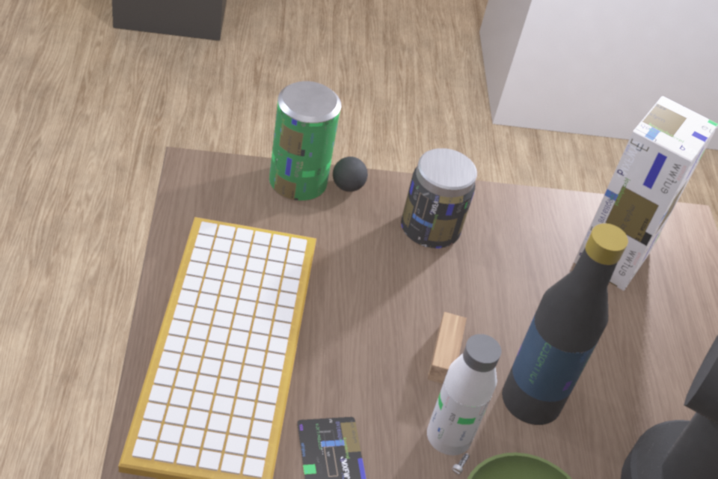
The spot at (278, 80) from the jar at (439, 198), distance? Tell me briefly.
About 129.1 cm apart.
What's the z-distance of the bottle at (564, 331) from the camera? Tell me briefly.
Maybe 85.0 cm.
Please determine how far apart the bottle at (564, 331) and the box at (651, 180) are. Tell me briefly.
Looks like 22.4 cm.
